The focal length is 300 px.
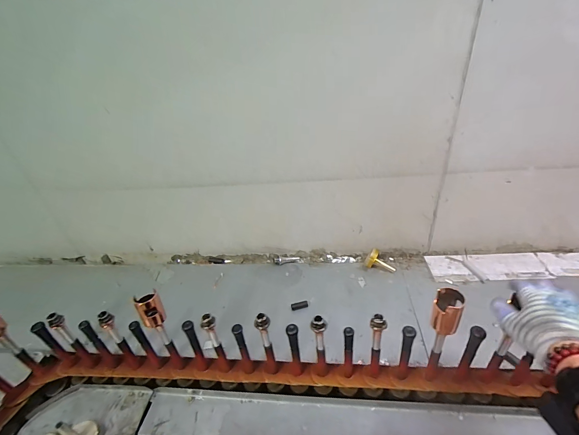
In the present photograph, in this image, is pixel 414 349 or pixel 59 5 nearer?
pixel 59 5

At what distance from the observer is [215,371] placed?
65.6 centimetres

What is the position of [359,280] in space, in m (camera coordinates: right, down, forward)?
(0.200, 0.179, 0.852)

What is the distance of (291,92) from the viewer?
2.201 ft

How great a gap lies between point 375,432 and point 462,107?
2.274ft

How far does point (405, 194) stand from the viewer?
2.644 feet

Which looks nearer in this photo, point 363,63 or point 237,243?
point 363,63

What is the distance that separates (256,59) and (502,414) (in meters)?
0.852

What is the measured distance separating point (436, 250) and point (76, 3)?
967 mm

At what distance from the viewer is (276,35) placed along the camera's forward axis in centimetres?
62.1

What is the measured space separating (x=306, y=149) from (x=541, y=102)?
0.517m

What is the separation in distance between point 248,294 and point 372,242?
15.88 inches

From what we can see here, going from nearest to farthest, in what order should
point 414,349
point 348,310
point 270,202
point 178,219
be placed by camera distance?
point 414,349, point 348,310, point 270,202, point 178,219

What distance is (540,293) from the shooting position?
16.00 inches

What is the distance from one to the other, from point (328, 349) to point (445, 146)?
1.822ft

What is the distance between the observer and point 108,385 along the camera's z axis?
0.691 m

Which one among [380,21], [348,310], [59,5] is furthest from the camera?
[348,310]

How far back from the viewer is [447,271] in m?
0.841

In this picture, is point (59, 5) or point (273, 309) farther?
point (273, 309)

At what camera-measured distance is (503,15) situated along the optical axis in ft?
1.855

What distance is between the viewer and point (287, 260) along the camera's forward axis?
0.939m

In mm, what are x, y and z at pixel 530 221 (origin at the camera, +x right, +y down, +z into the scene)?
(658, 10, 815)

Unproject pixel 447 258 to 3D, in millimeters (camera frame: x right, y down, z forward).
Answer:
(472, 122, 892)
